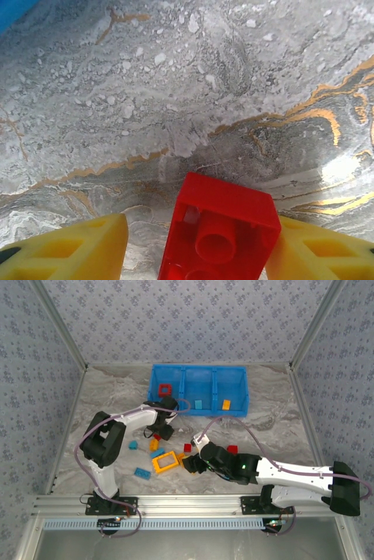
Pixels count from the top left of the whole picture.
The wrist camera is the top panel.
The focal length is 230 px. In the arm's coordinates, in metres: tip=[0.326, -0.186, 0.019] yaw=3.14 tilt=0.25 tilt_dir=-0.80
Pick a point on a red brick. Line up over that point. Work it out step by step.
Red brick: pixel (219, 233)
Going straight down, the gripper lands at: (192, 226)
Offset right in the picture ≈ 0.012 m
Offset up in the picture ≈ 0.015 m, after correcting for the viewing angle (in raw pixels, the point is below the landing spot)
Picture right, in the arm's axes = (cos(yaw), sin(yaw)) = (cos(3.14), sin(3.14)) = (-1.000, 0.002)
Picture up, in the arm's axes = (-sin(yaw), cos(yaw)) = (-0.002, -1.000)
Move = offset right · picture right + offset up · picture up = 0.012 · (-1.000, 0.002) + 0.015 · (-0.002, -1.000) = (-0.012, -0.015) m
New position = tip + move = (0.326, -0.186) + (-0.012, -0.015) = (0.314, -0.201) m
Length of the move = √((-0.012)² + (-0.015)²) = 0.019 m
Lined up to begin with (within 0.02 m)? 0.019 < 0.02, so yes
